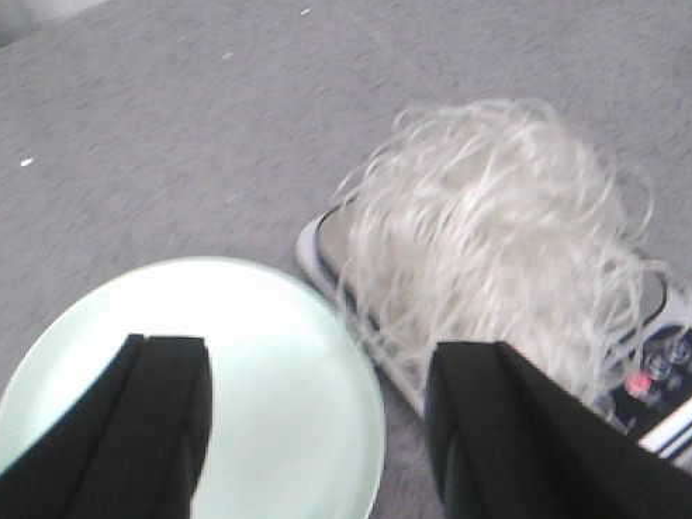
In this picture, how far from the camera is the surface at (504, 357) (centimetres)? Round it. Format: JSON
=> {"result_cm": 10}
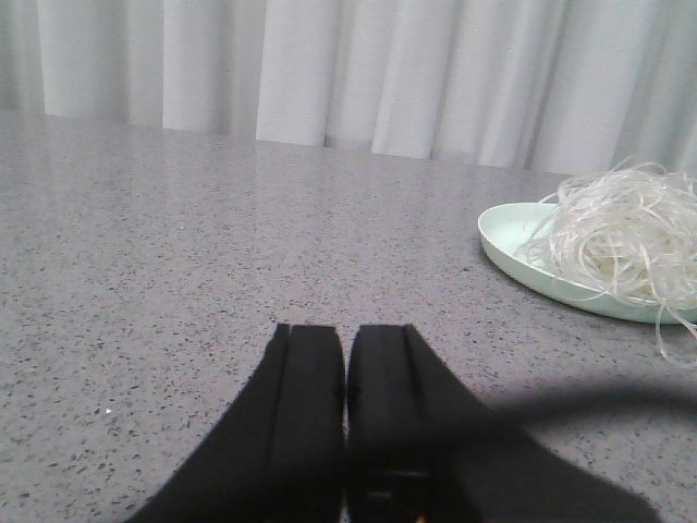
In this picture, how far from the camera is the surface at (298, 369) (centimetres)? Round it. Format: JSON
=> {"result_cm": 9}
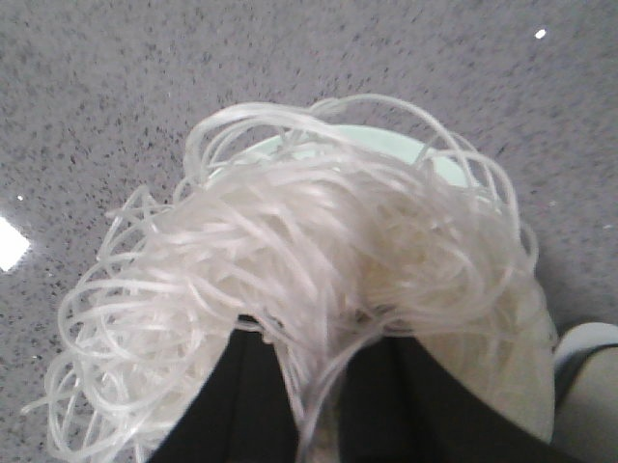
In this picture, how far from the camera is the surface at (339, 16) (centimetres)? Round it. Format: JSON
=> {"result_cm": 33}
